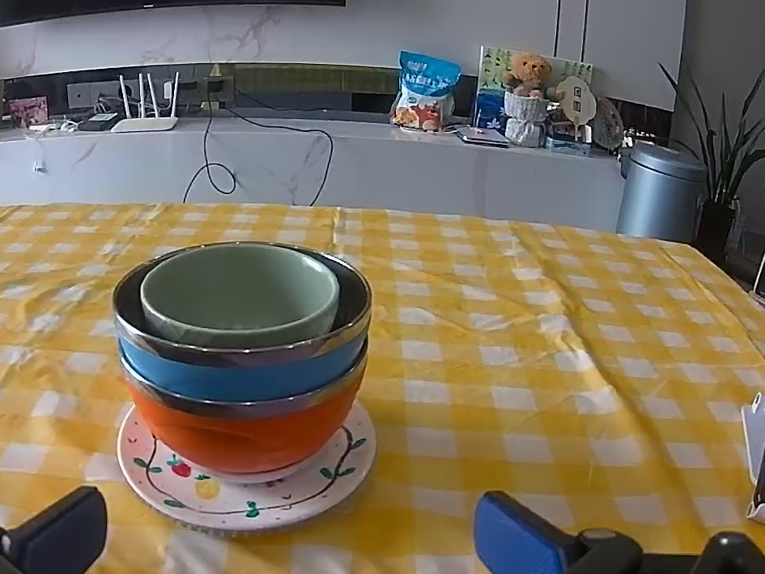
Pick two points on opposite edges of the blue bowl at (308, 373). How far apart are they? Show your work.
Actual span: about 10.1 cm
Edges: (135, 370), (351, 368)
Span in the image = sqrt((351 - 135)^2 + (370 - 368)^2) = 216 px
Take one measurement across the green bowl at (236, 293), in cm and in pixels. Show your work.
Actual span: about 10.0 cm
Edges: (140, 295), (338, 295)
Span in the image = 338 - 140 = 198 px
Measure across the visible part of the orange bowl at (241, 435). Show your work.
Actual span: about 10.2 cm
Edges: (142, 418), (349, 411)
Span in the image = sqrt((349 - 142)^2 + (418 - 411)^2) = 207 px
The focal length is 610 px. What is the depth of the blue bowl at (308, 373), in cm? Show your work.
Distance = focal length * actual span / span in the image = 610 * 10.1 / 216 = 28.5 cm
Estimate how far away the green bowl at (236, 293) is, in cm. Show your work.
Distance = focal length * actual span / span in the image = 610 * 10.0 / 198 = 30.8 cm
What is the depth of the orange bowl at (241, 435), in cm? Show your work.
Distance = focal length * actual span / span in the image = 610 * 10.2 / 207 = 30.1 cm
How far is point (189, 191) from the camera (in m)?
1.823
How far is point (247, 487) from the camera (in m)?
0.329
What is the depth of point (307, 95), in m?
1.910
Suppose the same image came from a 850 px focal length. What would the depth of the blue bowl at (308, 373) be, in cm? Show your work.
Distance = focal length * actual span / span in the image = 850 * 10.1 / 216 = 39.7 cm
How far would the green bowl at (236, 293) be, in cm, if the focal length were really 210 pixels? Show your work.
Distance = focal length * actual span / span in the image = 210 * 10.0 / 198 = 10.6 cm
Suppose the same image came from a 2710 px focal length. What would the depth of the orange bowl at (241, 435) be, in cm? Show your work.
Distance = focal length * actual span / span in the image = 2710 * 10.2 / 207 = 133.5 cm
